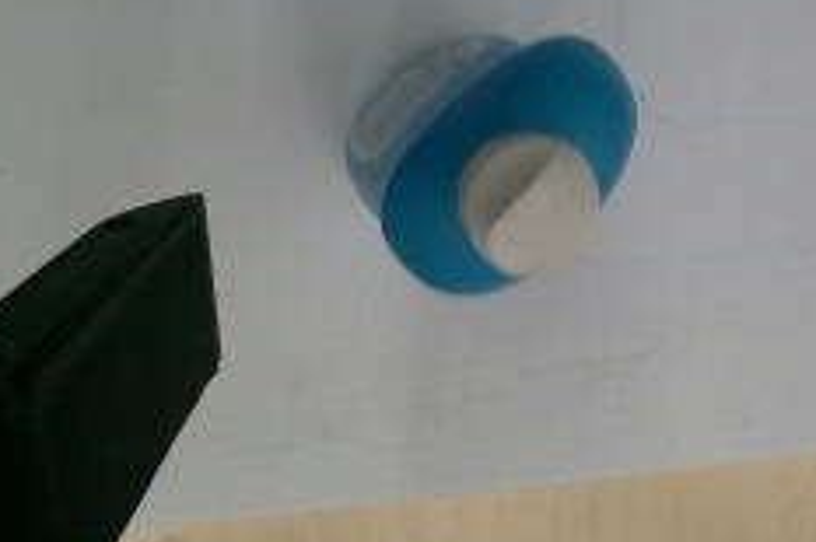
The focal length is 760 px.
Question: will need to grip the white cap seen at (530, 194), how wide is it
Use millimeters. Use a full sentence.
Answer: Edge to edge, the white cap seen at (530, 194) spans 32 millimeters.

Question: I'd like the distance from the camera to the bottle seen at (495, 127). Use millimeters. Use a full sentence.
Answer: In camera coordinates, the bottle seen at (495, 127) has a depth of 192 millimeters.

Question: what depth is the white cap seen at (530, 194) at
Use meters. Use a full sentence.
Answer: Looking through the camera, the white cap seen at (530, 194) is about 0.175 meters away.

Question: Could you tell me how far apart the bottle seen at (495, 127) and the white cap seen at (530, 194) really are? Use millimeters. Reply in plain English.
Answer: Straight-line distance, the bottle seen at (495, 127) to the white cap seen at (530, 194): 25 millimeters.

